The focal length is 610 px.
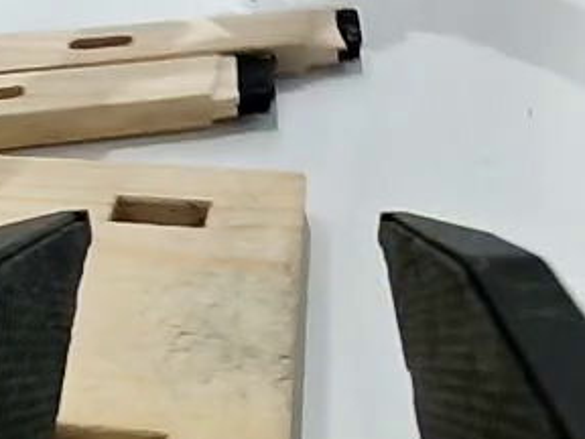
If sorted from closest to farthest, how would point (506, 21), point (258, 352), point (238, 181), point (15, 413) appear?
point (15, 413) → point (258, 352) → point (238, 181) → point (506, 21)

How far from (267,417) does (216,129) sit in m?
0.15

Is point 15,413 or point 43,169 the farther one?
point 43,169

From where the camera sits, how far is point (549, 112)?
29.6 cm

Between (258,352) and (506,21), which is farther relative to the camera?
(506,21)

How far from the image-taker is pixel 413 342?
0.09 metres

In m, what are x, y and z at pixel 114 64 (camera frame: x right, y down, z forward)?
(-0.085, -0.075, 0.284)

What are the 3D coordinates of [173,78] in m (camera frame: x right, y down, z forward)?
(-0.055, -0.065, 0.275)

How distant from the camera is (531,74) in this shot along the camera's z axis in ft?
1.04

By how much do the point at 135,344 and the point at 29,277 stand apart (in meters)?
0.11

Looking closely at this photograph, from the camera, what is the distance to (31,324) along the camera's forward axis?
76mm

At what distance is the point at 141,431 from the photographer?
0.526ft

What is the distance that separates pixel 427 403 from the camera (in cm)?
8.6

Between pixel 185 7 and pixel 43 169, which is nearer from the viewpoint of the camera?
pixel 43 169

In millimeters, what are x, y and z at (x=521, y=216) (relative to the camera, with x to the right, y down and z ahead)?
(88, -2, 250)

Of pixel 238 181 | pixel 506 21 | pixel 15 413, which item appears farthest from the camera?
pixel 506 21

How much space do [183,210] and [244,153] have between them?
61mm

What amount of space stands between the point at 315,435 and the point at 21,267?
0.13 m

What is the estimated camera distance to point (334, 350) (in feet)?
0.67

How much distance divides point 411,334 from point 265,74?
21.5 cm

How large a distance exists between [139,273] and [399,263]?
0.12m

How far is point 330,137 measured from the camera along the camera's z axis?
0.28 metres

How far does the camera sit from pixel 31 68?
28.0cm
